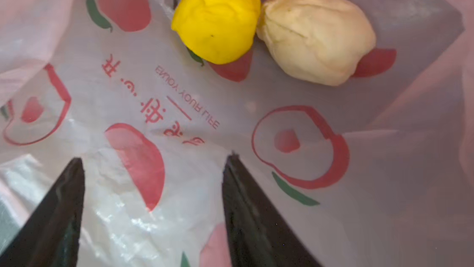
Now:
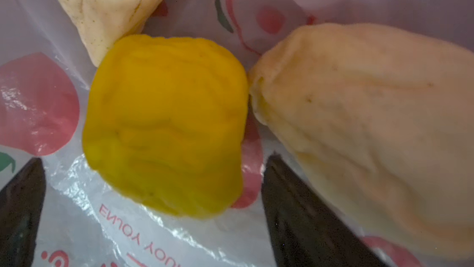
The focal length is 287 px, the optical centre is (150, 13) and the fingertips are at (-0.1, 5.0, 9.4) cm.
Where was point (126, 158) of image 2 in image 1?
[204, 16]
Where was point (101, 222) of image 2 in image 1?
[155, 75]
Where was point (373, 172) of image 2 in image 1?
[309, 39]
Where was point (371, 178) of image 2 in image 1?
[307, 41]
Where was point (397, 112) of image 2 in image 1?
[323, 16]
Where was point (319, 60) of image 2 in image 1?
out of view
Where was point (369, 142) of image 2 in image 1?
[310, 25]
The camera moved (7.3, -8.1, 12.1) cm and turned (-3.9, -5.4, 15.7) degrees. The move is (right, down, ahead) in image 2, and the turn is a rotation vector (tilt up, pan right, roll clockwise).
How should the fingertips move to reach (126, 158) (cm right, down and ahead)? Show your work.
Match in image 1: (204, 16)
Lens distortion: small
Without the rotation = (204, 16) rotated by (3.9, 5.4, -15.7) degrees = (229, -22)
Shift in y = -22 - 158 = -180 px
Pixels from centre = -22 - 13 = -35 px
Depth = (focal length * move down - pixels from centre * move ahead) / shift = (287 * (-8.1) - (-35) * 12.1) / (-180) = (-2324.7 - (-423.5)) / (-180) = -1901.2 / (-180) = 10.6 cm
Right of the camera: about -0.9 cm
Down from the camera: about 5.0 cm
From the fingertips = (right, down, depth) - fingertips = (-0.9, 5.0, 10.6) - (-0.1, 5.0, 9.4) = (-0.8, 0.0, 1.2) cm
If I closed now, would that point be between the fingertips? maybe
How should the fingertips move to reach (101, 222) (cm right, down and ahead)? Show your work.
Match in image 1: (155, 75)
Lens distortion: small
Without the rotation = (155, 75) rotated by (3.9, 5.4, -15.7) degrees = (196, 48)
Shift in y = 48 - 222 = -174 px
Pixels from centre = 48 - 13 = 35 px
Depth = (focal length * move down - pixels from centre * move ahead) / shift = (287 * (-8.1) - 35 * 12.1) / (-174) = (-2324.7 - 423.5) / (-174) = -2748.2 / (-174) = 15.8 cm
Right of the camera: about -2.7 cm
Down from the camera: about 10.8 cm
From the fingertips = (right, down, depth) - fingertips = (-2.7, 10.8, 15.8) - (-0.1, 5.0, 9.4) = (-2.6, 5.8, 6.4) cm
If I closed now, would that point be between the fingertips? no
